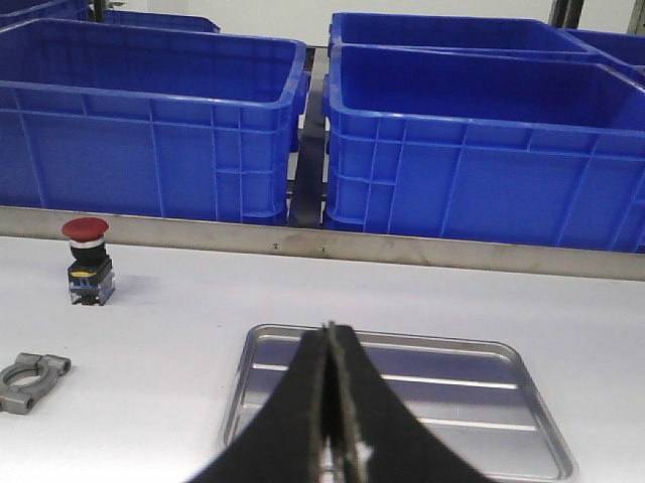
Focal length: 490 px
Q1. Sideways move to line up with the tray @ 469,389, please. Answer in centimetres.
A1. right: 11.4 centimetres

Q2. how far forward along the gripper's axis is the tray @ 469,389 relative to the finger tips
Answer in centimetres.
A2. roughly 23.0 centimetres

Q3. up or down in the cam view to aim at the tray @ 469,389
A3. down

